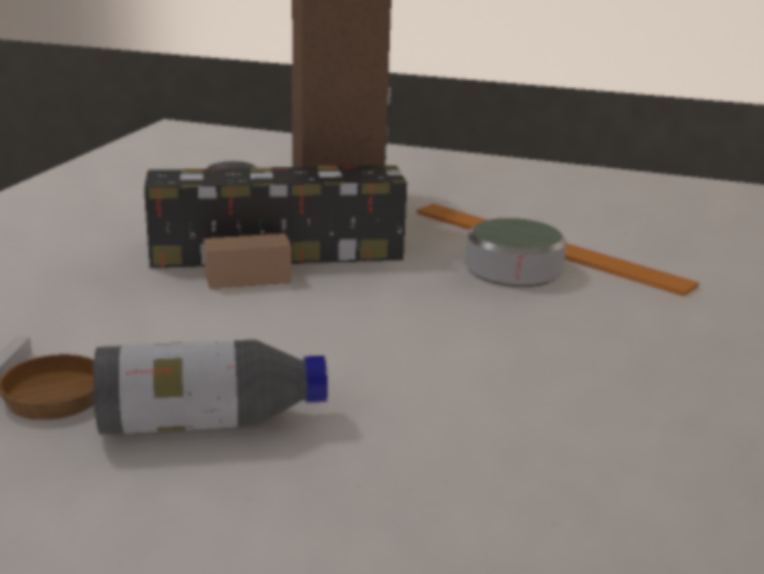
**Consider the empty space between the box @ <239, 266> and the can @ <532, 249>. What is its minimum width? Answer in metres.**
0.156

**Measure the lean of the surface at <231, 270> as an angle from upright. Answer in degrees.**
0

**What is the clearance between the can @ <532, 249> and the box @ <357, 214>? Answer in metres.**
0.055

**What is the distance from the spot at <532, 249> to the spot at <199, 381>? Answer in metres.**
0.346

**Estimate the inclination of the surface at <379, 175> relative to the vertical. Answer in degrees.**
88

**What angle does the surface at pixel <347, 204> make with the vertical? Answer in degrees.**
0

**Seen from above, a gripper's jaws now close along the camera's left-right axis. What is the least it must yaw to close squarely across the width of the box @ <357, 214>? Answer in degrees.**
80

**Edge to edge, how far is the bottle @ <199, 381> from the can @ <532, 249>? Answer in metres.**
0.245

